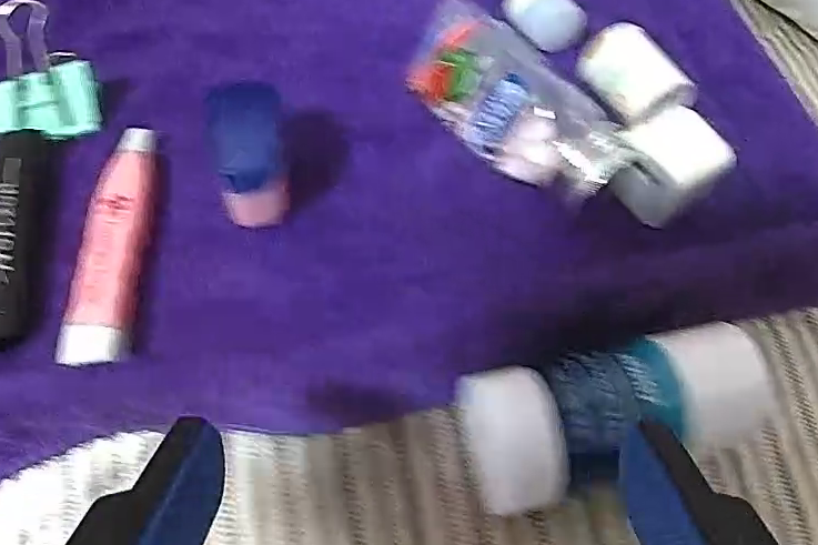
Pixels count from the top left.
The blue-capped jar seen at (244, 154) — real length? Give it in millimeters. I'd say 43 mm.
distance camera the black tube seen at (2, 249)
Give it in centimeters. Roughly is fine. It's about 18 cm away.
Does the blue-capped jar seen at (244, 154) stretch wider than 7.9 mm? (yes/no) Yes.
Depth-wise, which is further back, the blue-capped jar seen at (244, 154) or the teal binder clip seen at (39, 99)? I think the teal binder clip.
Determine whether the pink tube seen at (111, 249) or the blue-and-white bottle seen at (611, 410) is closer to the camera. It's the blue-and-white bottle.
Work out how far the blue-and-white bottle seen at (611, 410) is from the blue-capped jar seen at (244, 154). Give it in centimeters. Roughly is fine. 12 cm
